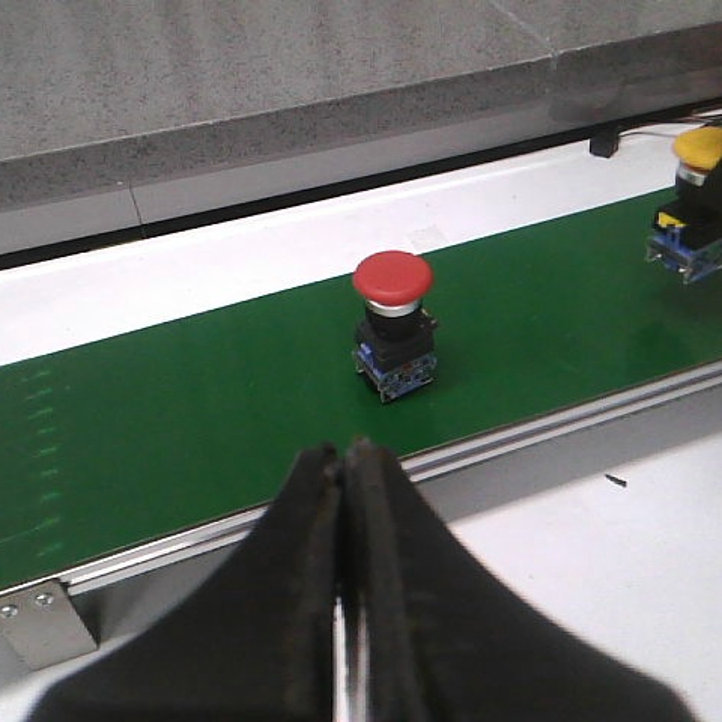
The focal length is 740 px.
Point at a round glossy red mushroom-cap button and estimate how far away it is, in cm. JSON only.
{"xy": [390, 277], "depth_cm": 34.8}
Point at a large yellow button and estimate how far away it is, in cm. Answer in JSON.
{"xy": [700, 146], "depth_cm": 36.2}
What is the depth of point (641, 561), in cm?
38.8
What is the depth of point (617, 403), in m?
0.386
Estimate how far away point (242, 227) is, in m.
0.633
